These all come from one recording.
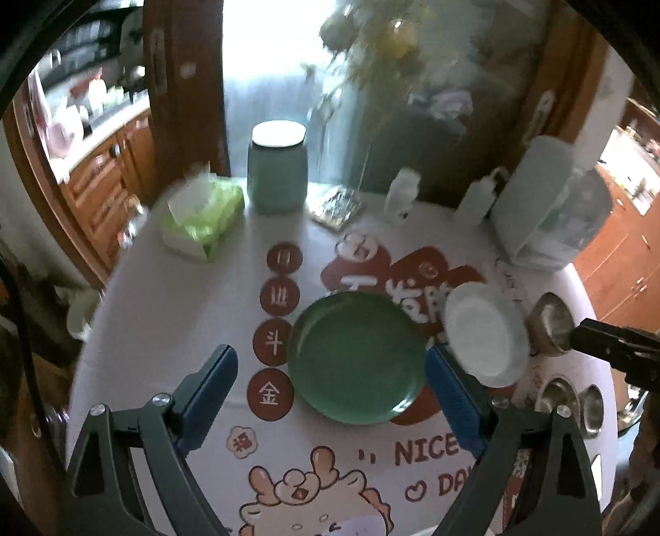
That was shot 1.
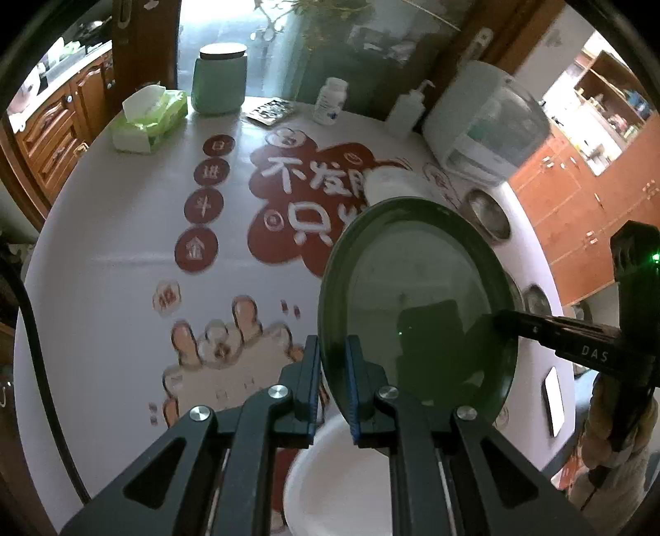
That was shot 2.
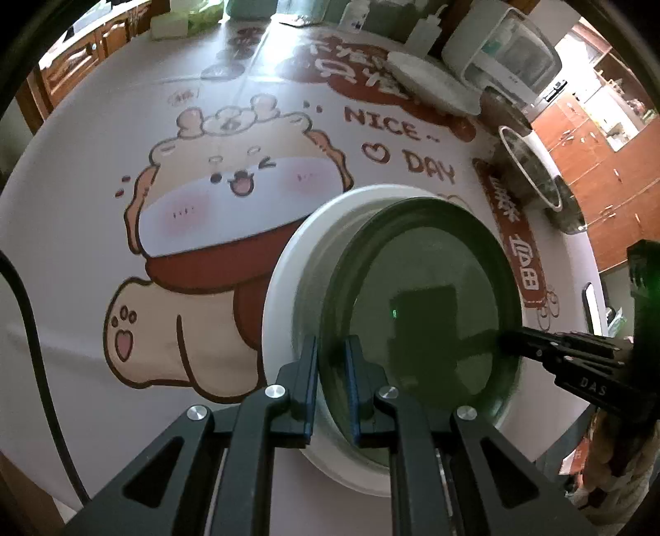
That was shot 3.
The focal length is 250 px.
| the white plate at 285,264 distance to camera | 13.7 cm |
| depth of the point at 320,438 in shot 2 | 21.2 cm |
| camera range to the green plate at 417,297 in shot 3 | 15.5 cm |
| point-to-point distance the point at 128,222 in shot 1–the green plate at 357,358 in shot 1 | 138.2 cm |
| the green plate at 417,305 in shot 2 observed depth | 15.7 cm |
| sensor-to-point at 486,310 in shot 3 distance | 17.0 cm |
